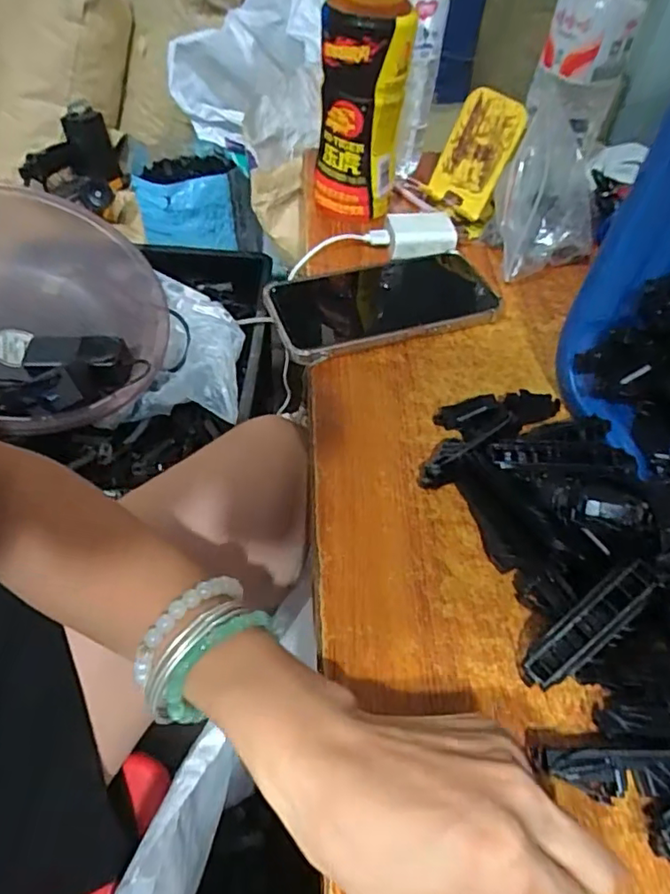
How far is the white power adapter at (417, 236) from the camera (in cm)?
47.4
